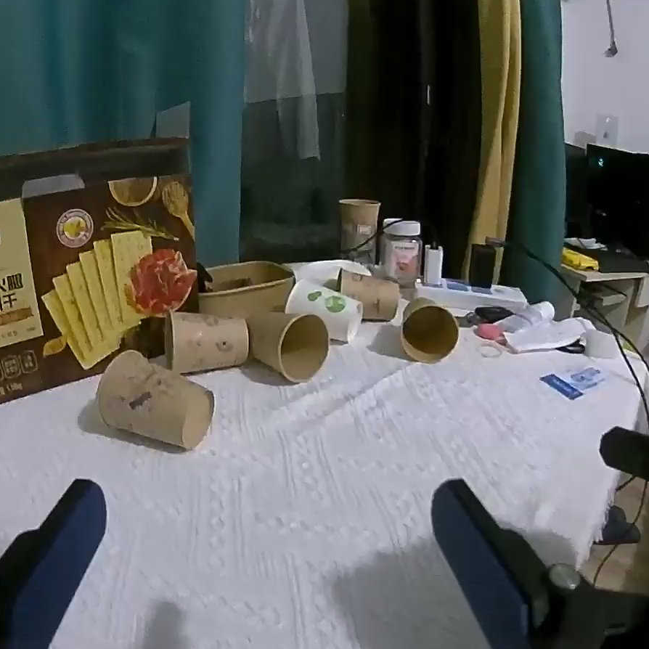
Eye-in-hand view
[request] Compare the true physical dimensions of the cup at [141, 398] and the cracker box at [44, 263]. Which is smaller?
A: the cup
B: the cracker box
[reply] A
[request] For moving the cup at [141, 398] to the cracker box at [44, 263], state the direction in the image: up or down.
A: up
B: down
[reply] A
